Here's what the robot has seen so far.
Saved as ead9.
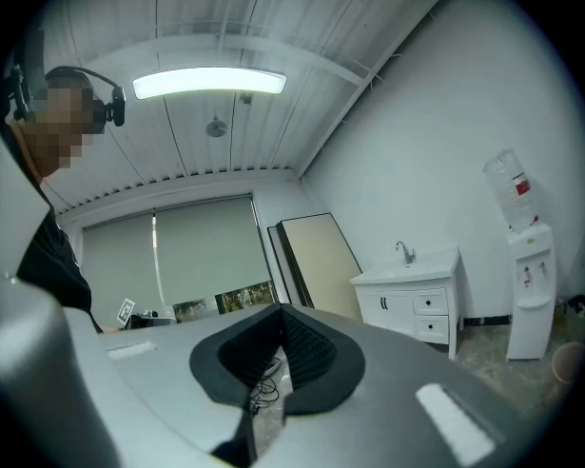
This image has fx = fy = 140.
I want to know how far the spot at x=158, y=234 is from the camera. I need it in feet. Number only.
5.9
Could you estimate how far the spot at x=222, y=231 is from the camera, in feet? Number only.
7.3
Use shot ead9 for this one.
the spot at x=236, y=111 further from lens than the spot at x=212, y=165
no
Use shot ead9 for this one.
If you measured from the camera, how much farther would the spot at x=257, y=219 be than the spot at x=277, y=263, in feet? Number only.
1.2
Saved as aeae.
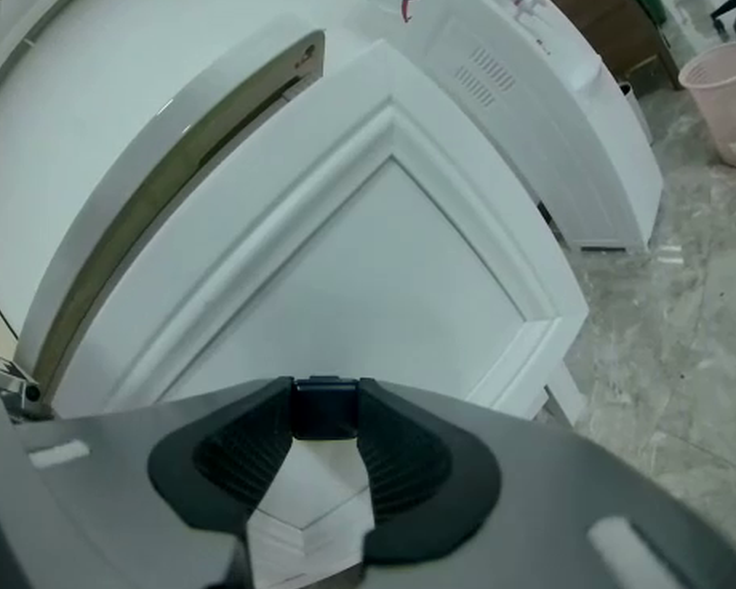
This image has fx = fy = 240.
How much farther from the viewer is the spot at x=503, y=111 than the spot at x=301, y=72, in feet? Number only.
0.9
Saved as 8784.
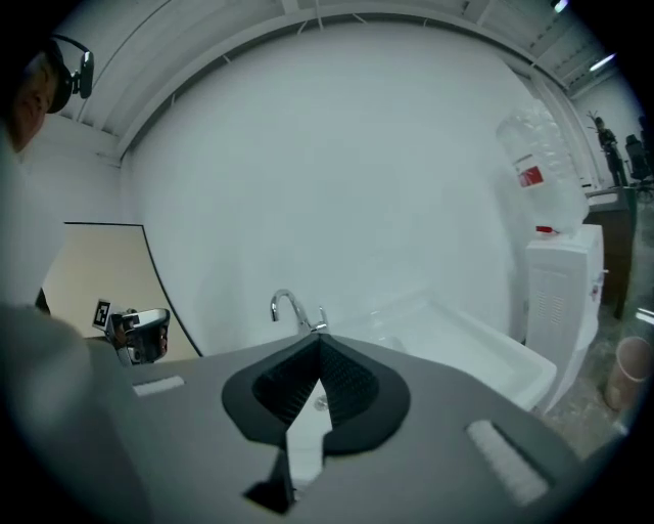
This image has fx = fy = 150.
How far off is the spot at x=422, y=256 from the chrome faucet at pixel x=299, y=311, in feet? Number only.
1.7
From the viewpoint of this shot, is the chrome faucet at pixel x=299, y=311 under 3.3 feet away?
yes
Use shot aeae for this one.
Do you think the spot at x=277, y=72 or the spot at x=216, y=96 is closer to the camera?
spot at x=216, y=96
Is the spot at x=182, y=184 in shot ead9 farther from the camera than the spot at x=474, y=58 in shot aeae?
yes
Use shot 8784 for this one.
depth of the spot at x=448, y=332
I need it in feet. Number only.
1.1
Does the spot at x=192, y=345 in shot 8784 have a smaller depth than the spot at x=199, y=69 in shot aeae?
no
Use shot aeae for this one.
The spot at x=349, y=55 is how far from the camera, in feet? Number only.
2.0
